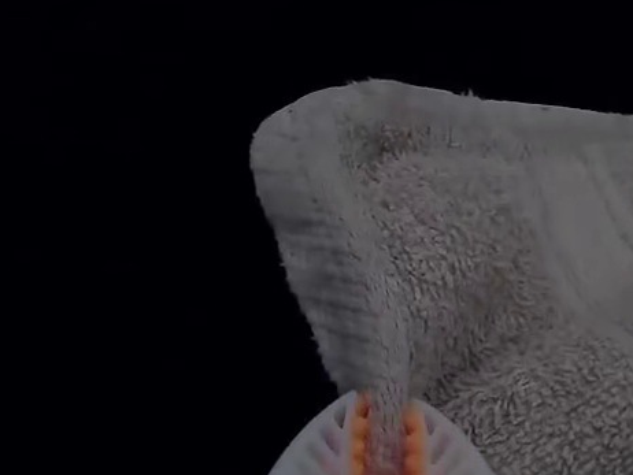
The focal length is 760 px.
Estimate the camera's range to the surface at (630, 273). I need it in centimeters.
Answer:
20.8
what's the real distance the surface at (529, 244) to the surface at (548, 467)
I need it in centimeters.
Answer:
6.6
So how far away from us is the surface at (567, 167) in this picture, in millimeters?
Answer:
223
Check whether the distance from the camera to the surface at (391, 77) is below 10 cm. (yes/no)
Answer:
No.
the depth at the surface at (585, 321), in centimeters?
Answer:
19.9
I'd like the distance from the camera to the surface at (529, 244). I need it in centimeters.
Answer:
20.9
